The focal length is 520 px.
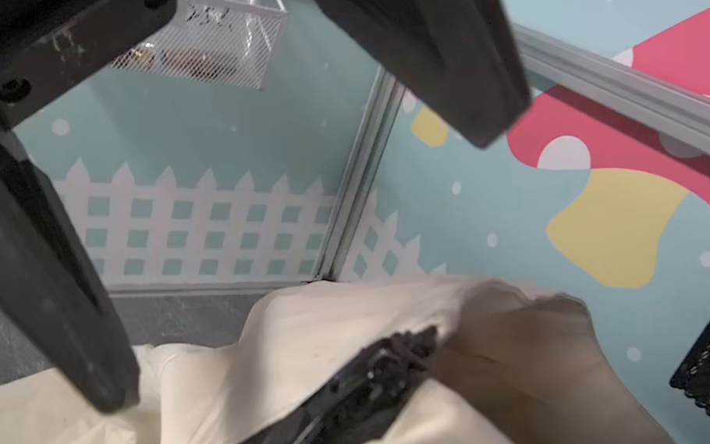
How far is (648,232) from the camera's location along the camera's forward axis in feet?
1.694

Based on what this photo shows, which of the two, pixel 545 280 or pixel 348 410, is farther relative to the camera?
pixel 545 280

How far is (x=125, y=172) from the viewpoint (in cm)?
67.3

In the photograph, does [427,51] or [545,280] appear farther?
[545,280]

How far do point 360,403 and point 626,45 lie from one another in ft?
1.729

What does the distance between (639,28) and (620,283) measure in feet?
0.696

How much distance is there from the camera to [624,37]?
1.768ft

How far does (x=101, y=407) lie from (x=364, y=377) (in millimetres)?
48

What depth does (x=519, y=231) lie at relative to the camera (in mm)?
625

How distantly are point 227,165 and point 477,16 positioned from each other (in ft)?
2.219

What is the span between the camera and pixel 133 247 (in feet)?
2.413

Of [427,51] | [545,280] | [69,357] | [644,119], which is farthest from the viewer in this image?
[545,280]

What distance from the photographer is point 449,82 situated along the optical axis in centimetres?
11.5

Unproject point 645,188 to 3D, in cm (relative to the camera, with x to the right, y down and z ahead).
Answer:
(24.5, -2.6, 52.1)

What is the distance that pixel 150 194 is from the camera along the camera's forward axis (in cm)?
70.7

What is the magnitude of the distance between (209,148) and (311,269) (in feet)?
0.976

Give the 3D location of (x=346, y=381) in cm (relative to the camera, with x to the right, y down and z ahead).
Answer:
(-0.3, 2.9, 10.1)

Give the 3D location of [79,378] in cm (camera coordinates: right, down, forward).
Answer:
(-4.3, 2.3, 7.5)

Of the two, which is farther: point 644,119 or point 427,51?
point 644,119

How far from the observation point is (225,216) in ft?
2.571

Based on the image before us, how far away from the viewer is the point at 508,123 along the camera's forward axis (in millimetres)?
108

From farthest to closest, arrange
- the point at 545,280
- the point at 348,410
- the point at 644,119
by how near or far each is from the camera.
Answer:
the point at 545,280 > the point at 644,119 > the point at 348,410

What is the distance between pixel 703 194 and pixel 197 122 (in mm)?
538
